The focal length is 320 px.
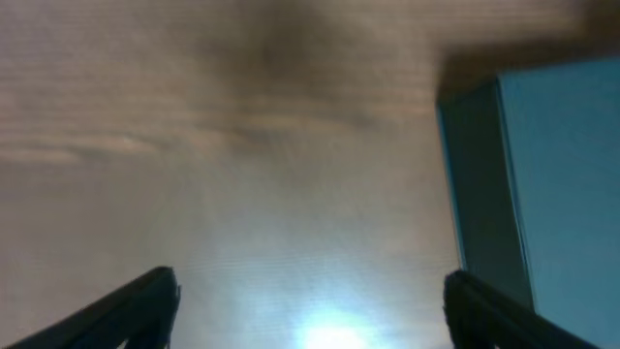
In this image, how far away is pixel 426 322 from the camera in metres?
0.269

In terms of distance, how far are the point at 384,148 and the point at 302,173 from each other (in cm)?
7.3

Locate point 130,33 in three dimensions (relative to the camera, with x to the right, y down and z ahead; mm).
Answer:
(-150, -116, 255)

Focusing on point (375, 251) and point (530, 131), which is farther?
point (375, 251)

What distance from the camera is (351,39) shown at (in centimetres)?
26.9

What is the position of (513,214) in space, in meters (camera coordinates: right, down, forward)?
(0.126, 0.025, 0.196)

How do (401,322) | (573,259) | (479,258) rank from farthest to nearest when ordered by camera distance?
1. (401,322)
2. (479,258)
3. (573,259)

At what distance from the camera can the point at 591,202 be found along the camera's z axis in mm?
194

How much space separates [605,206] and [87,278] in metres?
0.372

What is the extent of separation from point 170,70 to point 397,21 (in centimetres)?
19.8

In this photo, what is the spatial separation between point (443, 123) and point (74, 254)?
12.65 inches

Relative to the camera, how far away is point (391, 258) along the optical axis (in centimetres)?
26.8

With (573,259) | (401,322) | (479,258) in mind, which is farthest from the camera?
(401,322)

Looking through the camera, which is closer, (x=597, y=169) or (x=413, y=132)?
(x=597, y=169)

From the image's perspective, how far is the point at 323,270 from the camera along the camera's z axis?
26.3 centimetres

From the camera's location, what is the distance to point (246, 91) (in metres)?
0.261

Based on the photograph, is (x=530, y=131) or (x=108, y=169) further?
(x=108, y=169)

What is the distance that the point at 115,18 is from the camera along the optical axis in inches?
10.03

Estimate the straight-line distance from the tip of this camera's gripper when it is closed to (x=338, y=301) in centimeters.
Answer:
18.4

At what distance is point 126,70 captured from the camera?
254 mm

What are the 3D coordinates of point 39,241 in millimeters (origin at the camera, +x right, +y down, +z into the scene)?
(-216, 53, 246)

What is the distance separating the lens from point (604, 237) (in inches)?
7.62

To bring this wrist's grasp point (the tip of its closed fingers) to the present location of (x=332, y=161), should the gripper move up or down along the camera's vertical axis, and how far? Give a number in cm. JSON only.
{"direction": "up", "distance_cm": 4.5}

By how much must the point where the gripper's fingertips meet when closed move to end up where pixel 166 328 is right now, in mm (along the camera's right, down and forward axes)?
(-41, 10, -6)

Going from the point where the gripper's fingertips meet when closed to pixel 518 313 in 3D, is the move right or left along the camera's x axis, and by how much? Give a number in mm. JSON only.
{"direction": "right", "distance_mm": 45}

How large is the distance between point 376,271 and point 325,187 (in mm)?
84

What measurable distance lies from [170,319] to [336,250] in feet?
0.605
